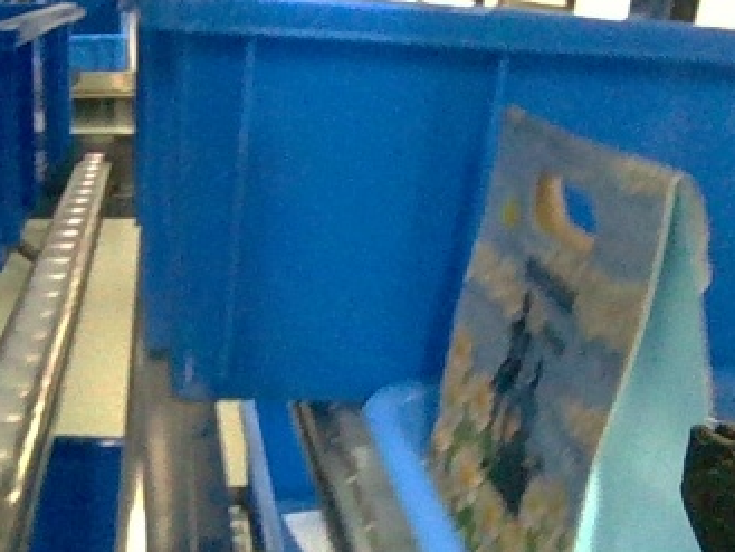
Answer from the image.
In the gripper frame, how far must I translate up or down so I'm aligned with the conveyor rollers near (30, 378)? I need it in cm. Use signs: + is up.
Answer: -23.9
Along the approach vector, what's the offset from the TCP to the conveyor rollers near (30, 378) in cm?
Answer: 31.8
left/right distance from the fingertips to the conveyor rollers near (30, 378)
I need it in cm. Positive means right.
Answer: -12.8
